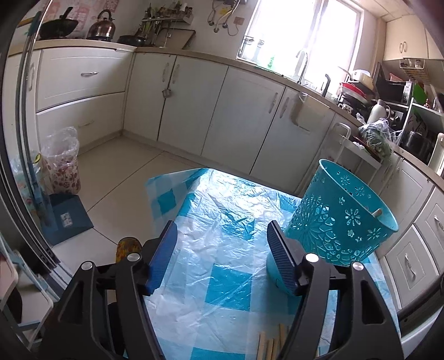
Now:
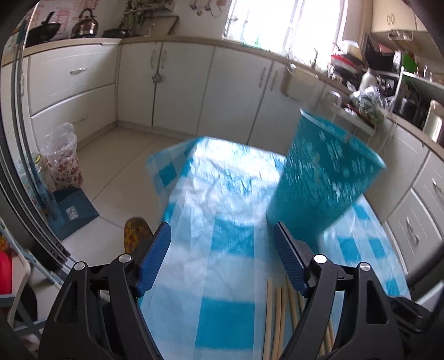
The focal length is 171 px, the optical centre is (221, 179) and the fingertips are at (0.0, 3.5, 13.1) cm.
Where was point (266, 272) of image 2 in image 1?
[259, 325]
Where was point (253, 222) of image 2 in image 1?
[252, 270]
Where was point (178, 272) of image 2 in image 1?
[171, 321]
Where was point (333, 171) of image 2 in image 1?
[347, 237]
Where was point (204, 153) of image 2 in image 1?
[207, 188]
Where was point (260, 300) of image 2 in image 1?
[251, 351]
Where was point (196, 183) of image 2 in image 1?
[196, 224]
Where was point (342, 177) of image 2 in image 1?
[354, 242]
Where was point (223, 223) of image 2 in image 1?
[221, 271]
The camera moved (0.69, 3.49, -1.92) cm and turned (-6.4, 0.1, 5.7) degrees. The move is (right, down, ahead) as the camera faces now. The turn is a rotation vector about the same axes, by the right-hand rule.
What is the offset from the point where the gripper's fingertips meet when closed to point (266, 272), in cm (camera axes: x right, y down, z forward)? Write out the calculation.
Match in image 1: (259, 325)
Lens distortion: too large to triangulate
Depth ≈ 17.4 cm
Right of the camera ≈ 5.3 cm
Down from the camera ≈ 10.8 cm
From the fingertips = (right, down, depth) - fingertips = (5.3, 10.8, 17.4) - (0.0, 3.5, 13.1) = (5.3, 7.3, 4.3) cm
Would the fingertips close on that exact spot? no
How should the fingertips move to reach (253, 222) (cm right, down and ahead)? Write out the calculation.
Match in image 1: (252, 270)
Lens distortion: too large to triangulate
Depth ≈ 23.2 cm
Right of the camera ≈ 4.6 cm
Down from the camera ≈ 6.0 cm
From the fingertips = (right, down, depth) - fingertips = (4.6, 6.0, 23.2) - (0.0, 3.5, 13.1) = (4.6, 2.5, 10.1) cm
Would the fingertips close on that exact spot? no
